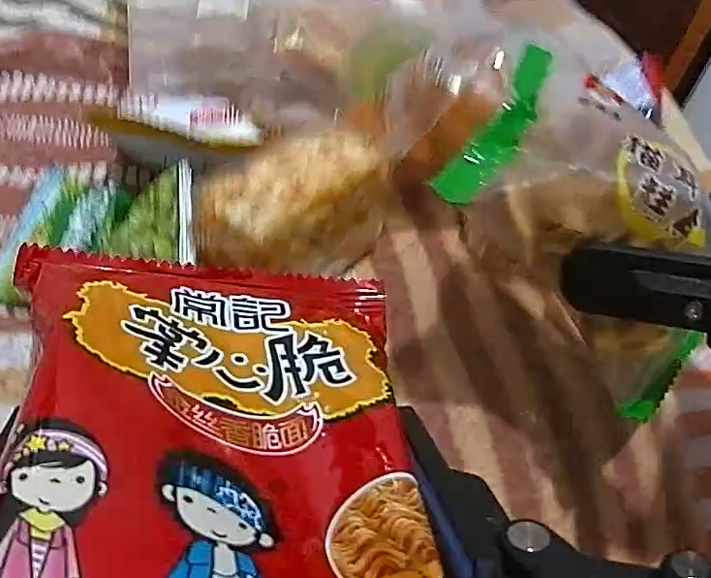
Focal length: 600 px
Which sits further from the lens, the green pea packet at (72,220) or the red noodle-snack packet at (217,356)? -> The green pea packet.
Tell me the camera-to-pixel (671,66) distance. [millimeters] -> 1279 mm.
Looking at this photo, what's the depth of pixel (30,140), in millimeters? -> 237 mm.
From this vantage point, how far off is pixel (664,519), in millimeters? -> 183 mm.
